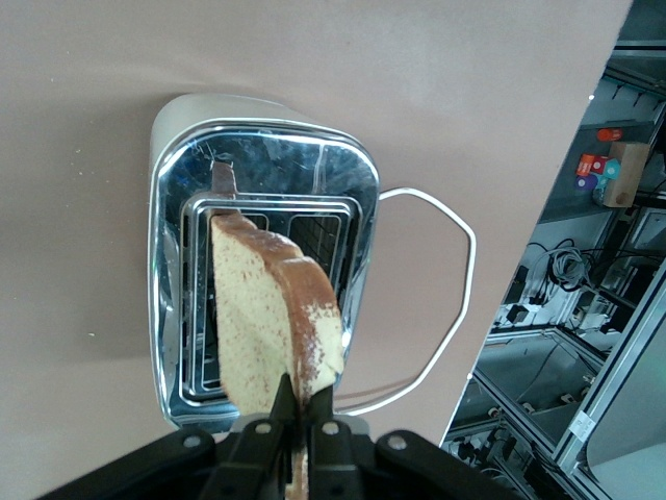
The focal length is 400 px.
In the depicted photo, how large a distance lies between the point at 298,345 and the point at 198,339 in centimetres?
16.8

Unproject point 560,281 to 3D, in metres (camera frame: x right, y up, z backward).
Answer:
(1.037, -0.139, -1.847)

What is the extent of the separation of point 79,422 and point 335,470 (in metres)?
0.507

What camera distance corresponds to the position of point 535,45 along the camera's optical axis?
0.504 m

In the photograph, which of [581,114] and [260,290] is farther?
[581,114]

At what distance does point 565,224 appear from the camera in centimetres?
168.6

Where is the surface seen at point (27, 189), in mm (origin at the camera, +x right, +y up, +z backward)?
(-275, 56, -356)

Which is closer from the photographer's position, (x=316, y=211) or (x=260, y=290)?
(x=260, y=290)

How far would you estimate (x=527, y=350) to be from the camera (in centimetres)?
219.4

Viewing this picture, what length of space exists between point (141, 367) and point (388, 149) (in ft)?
1.286

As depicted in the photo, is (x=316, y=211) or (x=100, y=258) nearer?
(x=316, y=211)

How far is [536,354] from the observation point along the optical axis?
2248 mm

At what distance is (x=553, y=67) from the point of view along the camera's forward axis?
0.528m

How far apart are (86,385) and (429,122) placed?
506mm

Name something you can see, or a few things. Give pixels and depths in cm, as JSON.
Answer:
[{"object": "bread", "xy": [273, 324], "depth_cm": 15.6}, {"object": "toaster", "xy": [343, 208], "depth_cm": 28.0}]

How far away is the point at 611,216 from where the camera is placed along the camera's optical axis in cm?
178.6

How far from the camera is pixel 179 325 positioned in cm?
27.1

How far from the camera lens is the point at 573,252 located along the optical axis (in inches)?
69.79
